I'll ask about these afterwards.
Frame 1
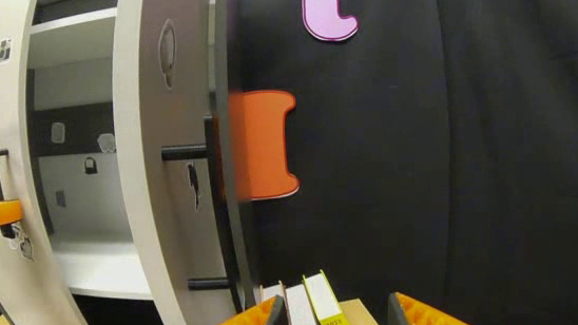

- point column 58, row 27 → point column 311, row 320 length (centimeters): 30
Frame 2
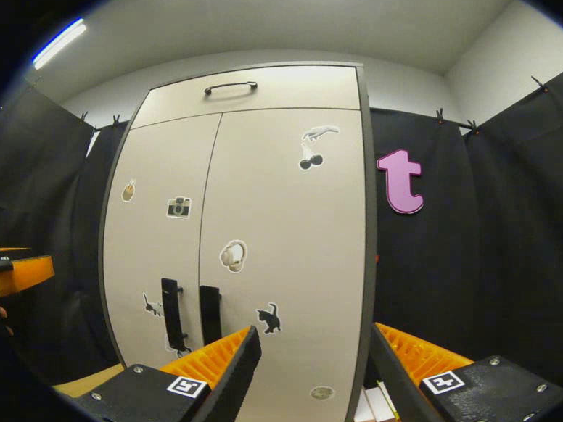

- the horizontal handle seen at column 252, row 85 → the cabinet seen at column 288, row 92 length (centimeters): 8
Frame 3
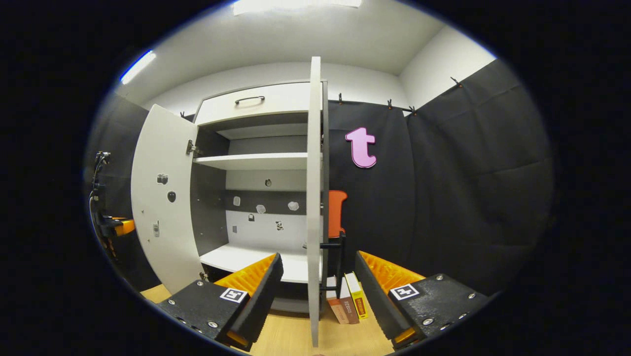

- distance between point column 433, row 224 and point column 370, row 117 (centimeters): 45
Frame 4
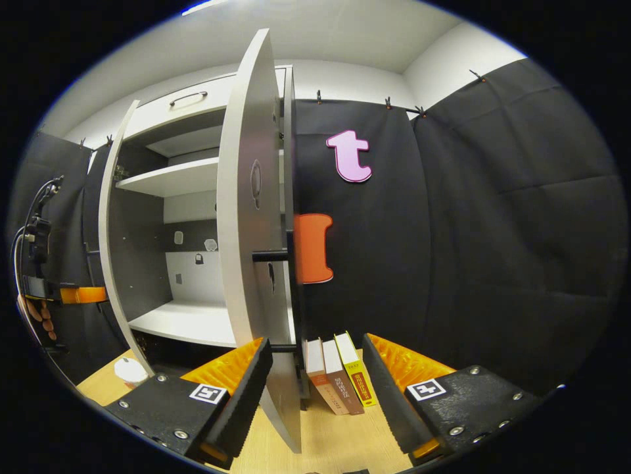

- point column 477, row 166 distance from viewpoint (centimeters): 30
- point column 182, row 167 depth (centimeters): 17
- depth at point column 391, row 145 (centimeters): 46
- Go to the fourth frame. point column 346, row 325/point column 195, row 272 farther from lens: point column 346, row 325
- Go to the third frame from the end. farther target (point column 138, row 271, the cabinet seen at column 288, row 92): cabinet seen at column 288, row 92
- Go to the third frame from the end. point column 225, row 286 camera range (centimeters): 35
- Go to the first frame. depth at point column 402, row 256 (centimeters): 49
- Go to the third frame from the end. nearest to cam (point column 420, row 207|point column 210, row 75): point column 210, row 75
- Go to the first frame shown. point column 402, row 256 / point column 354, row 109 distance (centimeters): 27
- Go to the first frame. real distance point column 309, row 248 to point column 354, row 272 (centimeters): 9
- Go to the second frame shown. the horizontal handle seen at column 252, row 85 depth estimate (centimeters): 43
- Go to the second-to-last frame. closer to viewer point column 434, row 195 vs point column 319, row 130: point column 319, row 130
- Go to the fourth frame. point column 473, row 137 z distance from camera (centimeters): 29
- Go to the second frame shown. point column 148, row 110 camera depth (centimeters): 46
